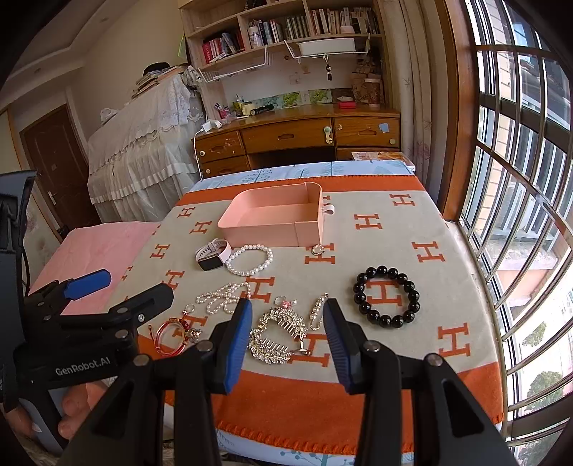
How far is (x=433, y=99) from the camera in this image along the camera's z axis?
0.646 m

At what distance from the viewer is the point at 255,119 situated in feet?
3.680

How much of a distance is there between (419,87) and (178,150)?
4.642ft

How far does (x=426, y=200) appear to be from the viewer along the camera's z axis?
0.385m

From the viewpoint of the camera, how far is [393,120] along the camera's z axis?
2.750 ft

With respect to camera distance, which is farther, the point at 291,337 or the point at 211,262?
the point at 211,262

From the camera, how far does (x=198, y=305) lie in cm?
30.7

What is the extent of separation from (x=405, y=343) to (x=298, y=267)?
0.186 m

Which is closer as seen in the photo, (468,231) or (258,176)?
(258,176)

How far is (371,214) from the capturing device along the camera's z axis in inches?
15.11

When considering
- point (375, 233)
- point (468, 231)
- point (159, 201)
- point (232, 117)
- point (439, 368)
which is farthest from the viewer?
point (159, 201)

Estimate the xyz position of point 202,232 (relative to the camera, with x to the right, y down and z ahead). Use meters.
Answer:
(-0.183, -0.031, 0.451)

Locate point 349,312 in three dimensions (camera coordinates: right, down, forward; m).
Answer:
(0.076, 0.081, 0.255)

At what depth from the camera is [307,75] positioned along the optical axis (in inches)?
46.60

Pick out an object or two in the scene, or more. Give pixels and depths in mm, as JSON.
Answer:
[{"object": "blanket", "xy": [448, 258], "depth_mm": 273}]

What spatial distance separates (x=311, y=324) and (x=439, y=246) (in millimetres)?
242

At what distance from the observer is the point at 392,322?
0.723 feet

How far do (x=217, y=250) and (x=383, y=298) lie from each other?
0.965ft
